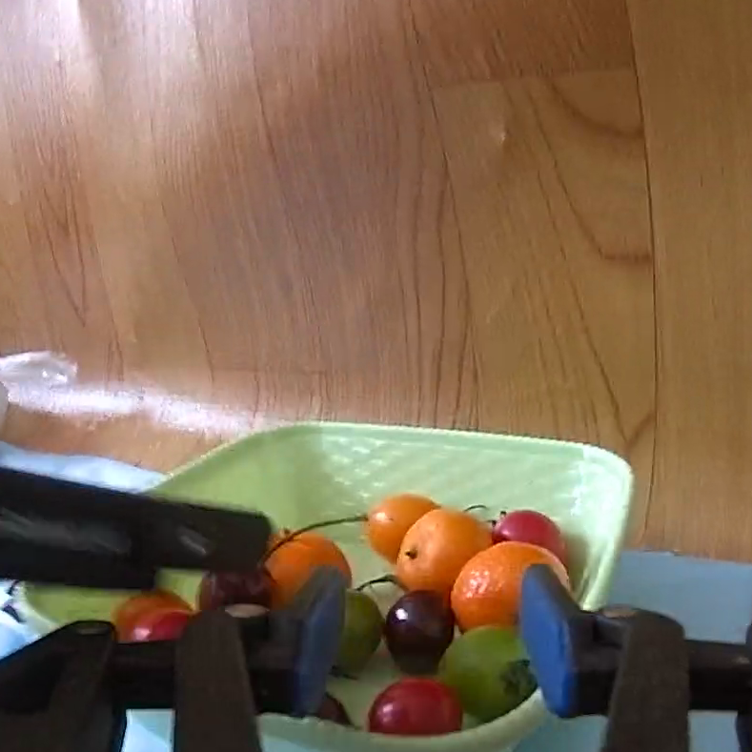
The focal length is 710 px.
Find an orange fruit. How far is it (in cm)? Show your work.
Location: (485, 591)
Endpoints: (455, 618), (549, 551)
Span in the image = √((549 - 455)² + (618 - 551)²) = 115 px
True span ≈ 3.7 cm
Depth = focal length · true span / span in the image = 710 · 3.7 / 115 = 22.8 cm
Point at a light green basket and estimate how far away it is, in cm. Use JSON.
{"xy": [321, 470], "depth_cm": 32.1}
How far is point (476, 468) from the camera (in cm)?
29.0
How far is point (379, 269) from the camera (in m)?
0.348
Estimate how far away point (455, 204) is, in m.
0.316
